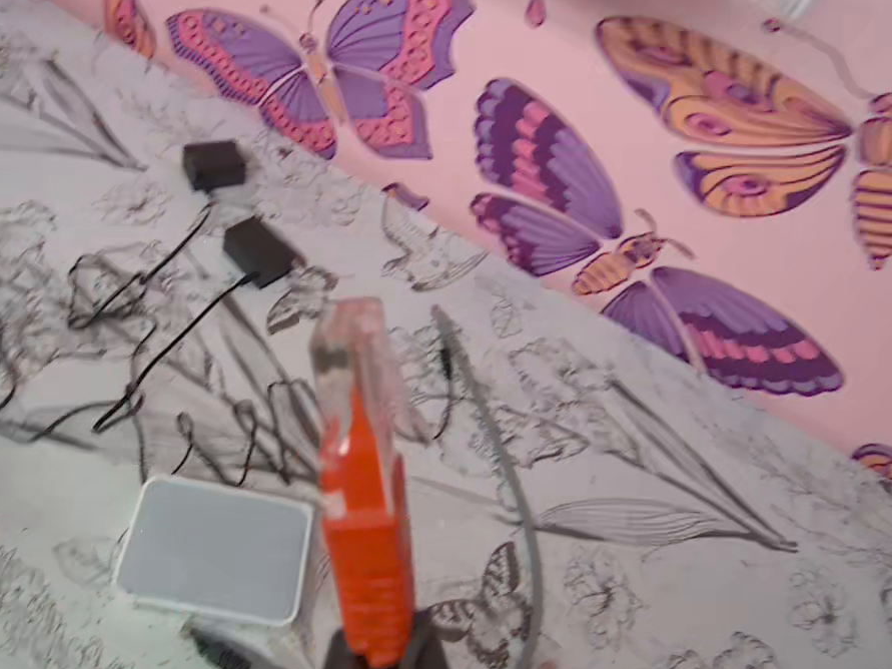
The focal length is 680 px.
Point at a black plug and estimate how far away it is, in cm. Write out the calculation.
Position in the image: (258, 251)
Edge pixels: (231, 226), (282, 277)
Size in pixels = √((282 − 231)² + (277 − 226)²) = 72 px
Physical size ≈ 5.8 cm
Depth = focal length × physical size ÷ size in pixels = 680 × 5.8 ÷ 72 = 54.8 cm
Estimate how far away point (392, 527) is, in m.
0.079
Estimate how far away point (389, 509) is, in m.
0.079
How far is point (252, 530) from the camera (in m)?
0.405
